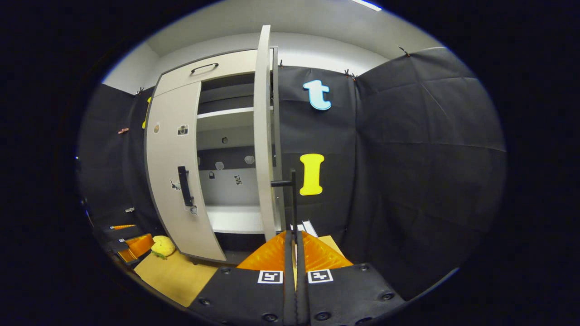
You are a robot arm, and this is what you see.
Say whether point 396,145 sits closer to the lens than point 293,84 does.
Yes.
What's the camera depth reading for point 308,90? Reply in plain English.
The camera is 69.7 cm from point 308,90.
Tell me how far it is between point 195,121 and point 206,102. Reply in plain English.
About 35.4 cm.
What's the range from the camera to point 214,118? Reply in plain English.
I'd estimate 45.3 cm.
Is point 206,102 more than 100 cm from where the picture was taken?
No.
